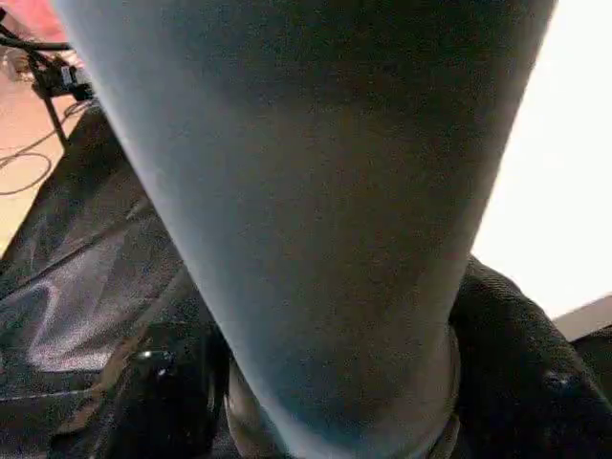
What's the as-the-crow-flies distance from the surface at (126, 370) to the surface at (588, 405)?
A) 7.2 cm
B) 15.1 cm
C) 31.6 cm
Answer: A
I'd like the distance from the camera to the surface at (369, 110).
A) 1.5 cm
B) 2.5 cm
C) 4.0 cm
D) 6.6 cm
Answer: C
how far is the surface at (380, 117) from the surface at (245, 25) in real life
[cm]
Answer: 1.6 cm
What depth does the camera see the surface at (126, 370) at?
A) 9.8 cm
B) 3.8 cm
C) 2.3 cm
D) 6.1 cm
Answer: D
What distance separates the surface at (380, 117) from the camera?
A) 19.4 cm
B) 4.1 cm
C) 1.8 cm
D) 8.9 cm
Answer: B
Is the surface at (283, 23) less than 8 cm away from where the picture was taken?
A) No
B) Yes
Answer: B
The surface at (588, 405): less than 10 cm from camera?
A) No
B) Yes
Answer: B
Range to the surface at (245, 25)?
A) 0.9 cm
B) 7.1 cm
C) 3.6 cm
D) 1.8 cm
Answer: C
